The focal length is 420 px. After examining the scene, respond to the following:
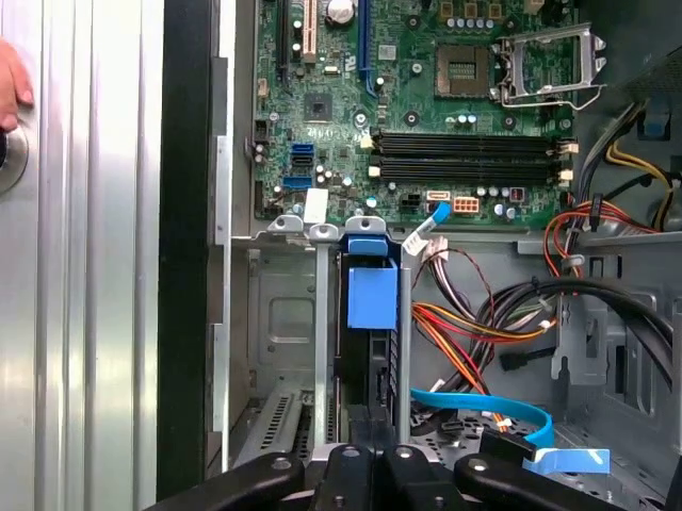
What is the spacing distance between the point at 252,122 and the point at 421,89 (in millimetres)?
131

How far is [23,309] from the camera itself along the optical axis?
0.338 meters

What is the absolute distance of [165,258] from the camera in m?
0.164

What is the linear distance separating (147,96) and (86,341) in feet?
0.672

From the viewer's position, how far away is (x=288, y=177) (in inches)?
12.38

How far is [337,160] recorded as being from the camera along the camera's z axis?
12.58 inches

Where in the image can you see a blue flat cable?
(480, 402)

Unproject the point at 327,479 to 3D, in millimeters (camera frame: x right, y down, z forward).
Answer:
(-3, 50, 96)

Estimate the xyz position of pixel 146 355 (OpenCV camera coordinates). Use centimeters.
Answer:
(-15.8, 7.6, 34.0)

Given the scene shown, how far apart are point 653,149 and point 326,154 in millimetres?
259

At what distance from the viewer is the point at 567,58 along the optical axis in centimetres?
31.8

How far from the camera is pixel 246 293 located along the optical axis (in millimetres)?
327

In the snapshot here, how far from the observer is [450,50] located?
31.9cm

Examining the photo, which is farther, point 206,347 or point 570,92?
point 570,92

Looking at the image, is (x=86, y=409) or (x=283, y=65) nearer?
(x=283, y=65)

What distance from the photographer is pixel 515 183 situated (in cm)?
31.6

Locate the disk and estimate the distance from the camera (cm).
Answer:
[370,363], 18.4 cm

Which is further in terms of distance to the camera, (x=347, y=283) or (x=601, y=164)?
(x=601, y=164)

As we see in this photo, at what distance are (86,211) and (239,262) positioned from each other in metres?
0.146
